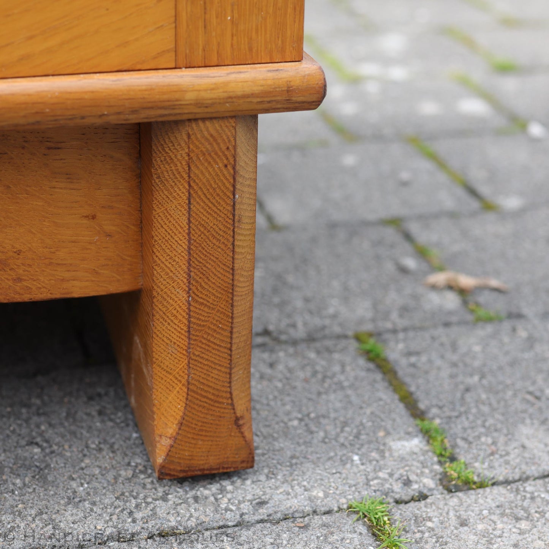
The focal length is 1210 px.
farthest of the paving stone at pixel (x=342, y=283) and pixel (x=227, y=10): paving stone at pixel (x=342, y=283)
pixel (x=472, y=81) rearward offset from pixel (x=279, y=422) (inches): 17.8
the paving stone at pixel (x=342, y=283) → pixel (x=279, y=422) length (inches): 6.1
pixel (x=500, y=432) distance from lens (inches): 25.0
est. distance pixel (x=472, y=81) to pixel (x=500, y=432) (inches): 20.6
